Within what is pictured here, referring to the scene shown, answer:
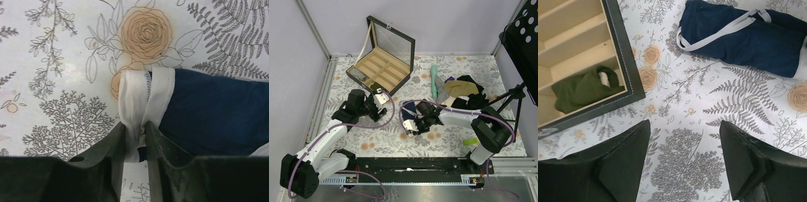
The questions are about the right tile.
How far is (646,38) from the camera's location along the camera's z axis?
1.033 feet

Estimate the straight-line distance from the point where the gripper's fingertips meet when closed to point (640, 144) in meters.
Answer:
0.038

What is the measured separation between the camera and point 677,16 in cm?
30.3

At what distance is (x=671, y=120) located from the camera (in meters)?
0.286

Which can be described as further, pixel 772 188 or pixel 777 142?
pixel 777 142

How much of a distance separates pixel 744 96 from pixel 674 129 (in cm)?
11.6

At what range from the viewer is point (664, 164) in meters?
0.282

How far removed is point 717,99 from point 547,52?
11.42 inches

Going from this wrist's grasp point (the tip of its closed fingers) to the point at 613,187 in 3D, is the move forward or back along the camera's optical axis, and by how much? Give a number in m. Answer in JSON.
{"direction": "back", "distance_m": 0.065}

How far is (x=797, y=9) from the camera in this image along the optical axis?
250 millimetres

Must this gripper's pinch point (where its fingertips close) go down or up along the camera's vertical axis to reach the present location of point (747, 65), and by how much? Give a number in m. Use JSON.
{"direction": "up", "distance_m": 0.072}

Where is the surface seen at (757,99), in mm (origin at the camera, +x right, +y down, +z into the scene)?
(124, -3, 253)

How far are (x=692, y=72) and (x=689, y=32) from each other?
0.059 meters

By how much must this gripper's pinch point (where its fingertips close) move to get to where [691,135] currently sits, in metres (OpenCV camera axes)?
(0.021, 0.033, 0.126)

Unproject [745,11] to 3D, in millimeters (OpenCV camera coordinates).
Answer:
(106, -130, 253)

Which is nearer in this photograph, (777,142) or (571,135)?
(777,142)

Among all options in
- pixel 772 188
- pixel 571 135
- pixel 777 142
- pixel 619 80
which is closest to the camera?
pixel 772 188

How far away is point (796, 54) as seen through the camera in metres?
0.224

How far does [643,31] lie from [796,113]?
0.274m

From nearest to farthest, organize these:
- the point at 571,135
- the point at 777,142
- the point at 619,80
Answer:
1. the point at 777,142
2. the point at 619,80
3. the point at 571,135

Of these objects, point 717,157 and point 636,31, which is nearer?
point 717,157

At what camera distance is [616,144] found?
0.307 feet

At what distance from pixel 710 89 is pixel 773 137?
0.112 meters

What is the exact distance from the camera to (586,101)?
0.895ft

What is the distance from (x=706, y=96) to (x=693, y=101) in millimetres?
22

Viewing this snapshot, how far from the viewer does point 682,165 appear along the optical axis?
10.78 inches

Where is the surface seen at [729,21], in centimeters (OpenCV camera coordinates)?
(8.4, -11.5, 25.6)
